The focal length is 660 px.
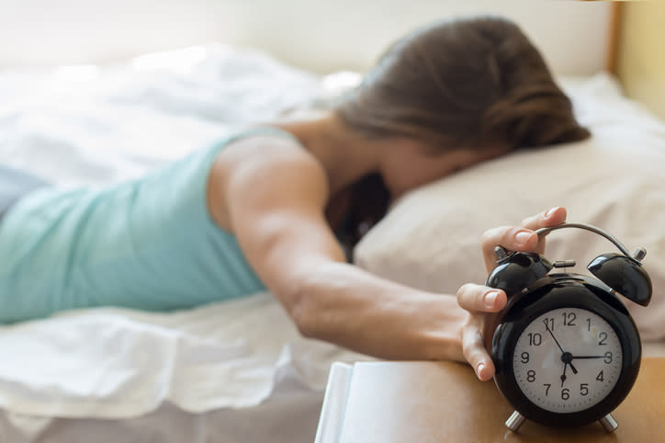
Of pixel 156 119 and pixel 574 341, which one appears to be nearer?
pixel 574 341

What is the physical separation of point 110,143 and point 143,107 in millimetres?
254

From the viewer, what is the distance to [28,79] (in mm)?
2189

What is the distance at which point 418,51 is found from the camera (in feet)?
3.66

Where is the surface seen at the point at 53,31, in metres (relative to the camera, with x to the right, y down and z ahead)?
(-1.04, -0.71, 2.45)

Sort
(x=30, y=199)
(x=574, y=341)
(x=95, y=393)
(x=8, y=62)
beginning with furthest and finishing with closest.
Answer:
(x=8, y=62) → (x=30, y=199) → (x=95, y=393) → (x=574, y=341)

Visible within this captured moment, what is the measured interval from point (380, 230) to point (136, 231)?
1.50 feet

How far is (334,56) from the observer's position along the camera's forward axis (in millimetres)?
2318

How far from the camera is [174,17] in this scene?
2.38m

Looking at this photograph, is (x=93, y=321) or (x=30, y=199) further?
(x=30, y=199)

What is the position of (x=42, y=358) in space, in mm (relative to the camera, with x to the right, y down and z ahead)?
(-443, 210, 1002)

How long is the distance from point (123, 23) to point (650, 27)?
1.77 meters

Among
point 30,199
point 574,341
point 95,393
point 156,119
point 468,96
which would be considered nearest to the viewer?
point 574,341

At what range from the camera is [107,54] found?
2463mm

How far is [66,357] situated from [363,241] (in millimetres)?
488

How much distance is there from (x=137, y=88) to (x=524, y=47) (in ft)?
4.03

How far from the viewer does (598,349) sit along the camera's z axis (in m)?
0.48

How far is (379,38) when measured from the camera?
225cm

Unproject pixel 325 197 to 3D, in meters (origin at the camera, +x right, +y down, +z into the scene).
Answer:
(-0.01, -0.04, 1.05)

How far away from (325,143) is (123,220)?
40 centimetres

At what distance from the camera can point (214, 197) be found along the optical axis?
1.08 m

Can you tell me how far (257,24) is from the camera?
2361mm

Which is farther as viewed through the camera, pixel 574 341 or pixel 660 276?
pixel 660 276
